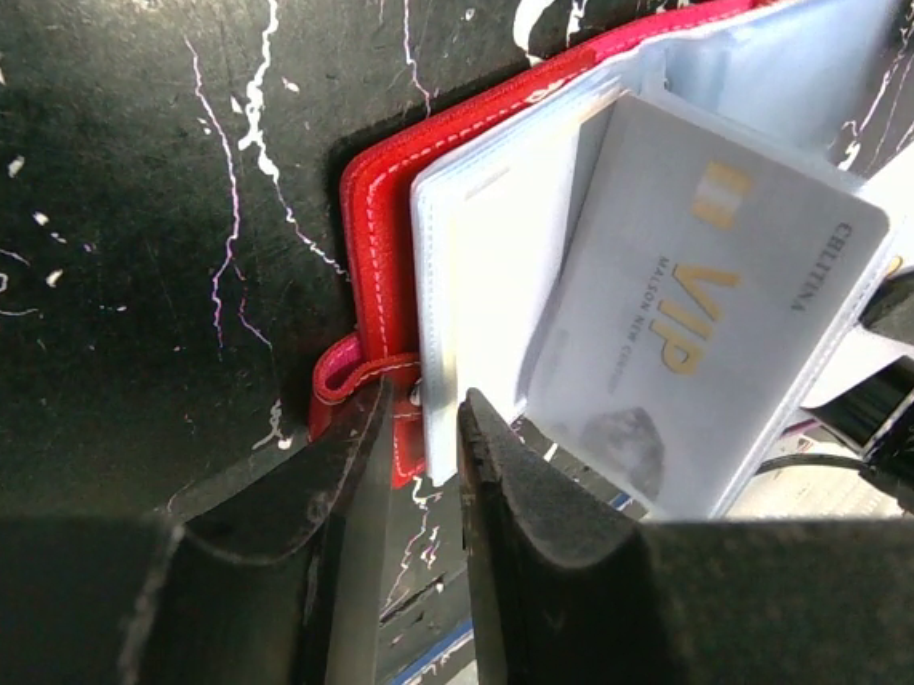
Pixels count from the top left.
> In the camera's view, which way, left or right, should the pale credit card near (729,248) be pushed to move it toward the gripper?
left
> Bucketing x into two bins where bin 0 is the right half, which does the part of the card holder near (794,29) fall in, column 0 or column 1?
column 0
> The pale credit card near (729,248) should sit in the middle of the final image. Trimming is not allowed, only adding canvas: which side, left or right?
right
